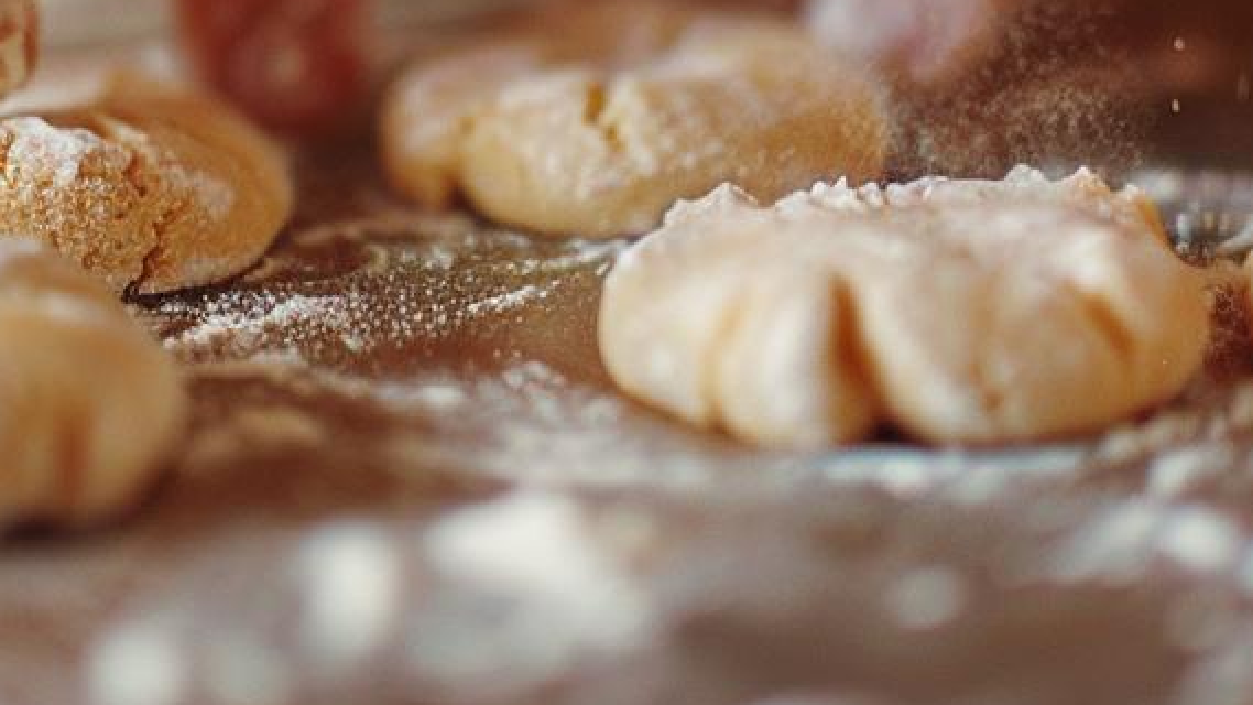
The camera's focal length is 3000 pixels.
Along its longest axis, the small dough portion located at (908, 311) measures 5.3 centimetres.
